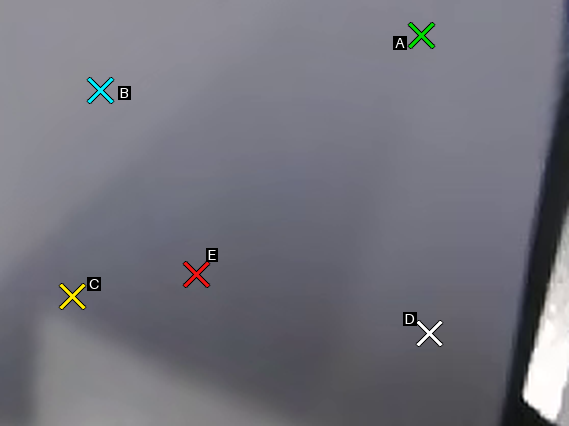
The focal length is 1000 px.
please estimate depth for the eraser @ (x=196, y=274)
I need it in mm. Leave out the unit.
90

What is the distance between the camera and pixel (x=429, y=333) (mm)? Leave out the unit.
95

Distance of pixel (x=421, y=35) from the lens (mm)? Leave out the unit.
86

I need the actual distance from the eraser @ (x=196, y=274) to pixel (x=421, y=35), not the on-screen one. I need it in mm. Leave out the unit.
29

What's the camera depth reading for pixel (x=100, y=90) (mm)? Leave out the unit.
85

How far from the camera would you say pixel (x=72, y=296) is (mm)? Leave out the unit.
90

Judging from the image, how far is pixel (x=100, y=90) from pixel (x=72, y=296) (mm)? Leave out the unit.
19

